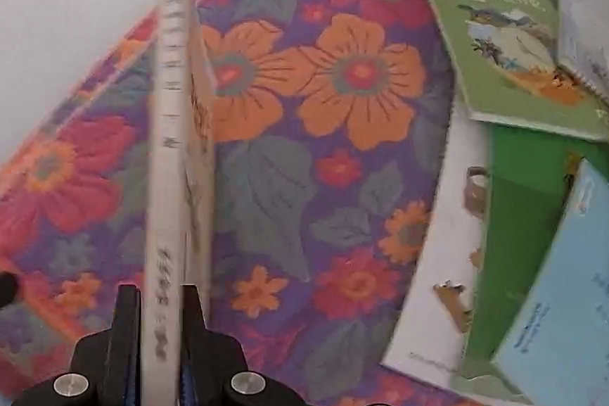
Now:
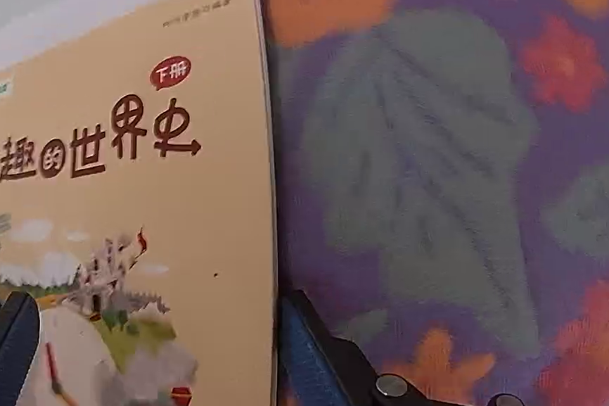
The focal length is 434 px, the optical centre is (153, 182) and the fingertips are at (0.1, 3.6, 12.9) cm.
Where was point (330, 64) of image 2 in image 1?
[230, 152]
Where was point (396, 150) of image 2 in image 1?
[250, 193]
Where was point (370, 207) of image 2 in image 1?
[234, 214]
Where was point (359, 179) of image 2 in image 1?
[232, 202]
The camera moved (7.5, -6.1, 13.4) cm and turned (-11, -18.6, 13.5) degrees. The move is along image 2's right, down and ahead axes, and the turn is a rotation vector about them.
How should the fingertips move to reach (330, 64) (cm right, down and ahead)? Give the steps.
Same point in image 1: (230, 152)
Lens distortion: too large to triangulate
Depth ≈ 12.5 cm
Right of the camera ≈ 5.6 cm
Down from the camera ≈ -3.7 cm
From the fingertips = (right, down, depth) - fingertips = (5.6, -3.7, 12.5) - (0.1, 3.6, 12.9) = (5.5, -7.3, -0.4) cm
Would the fingertips close on that exact spot? no
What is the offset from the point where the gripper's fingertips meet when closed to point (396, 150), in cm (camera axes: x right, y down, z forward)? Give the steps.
Same point in image 1: (250, 193)
Lens distortion: large, but it mostly cancels out here
Corrected for the turn = (250, 193) rotated by (11, 18.6, -13.5) degrees = (408, 59)
Disparity in y = 59 - 150 = -91 px
Pixels from centre = 59 - 182 = -123 px
Depth = (focal length × move down - pixels from centre × move ahead) / disparity = (434 × (-6.1) - (-123) × 13.4) / (-91) = (-2647.4 - (-1648.2)) / (-91) = -999.2 / (-91) = 11.0 cm
Right of the camera ≈ 6.9 cm
Down from the camera ≈ -0.9 cm
From the fingertips = (right, down, depth) - fingertips = (6.9, -0.9, 11.0) - (0.1, 3.6, 12.9) = (6.8, -4.5, -1.9) cm
Would the fingertips close on that exact spot? no
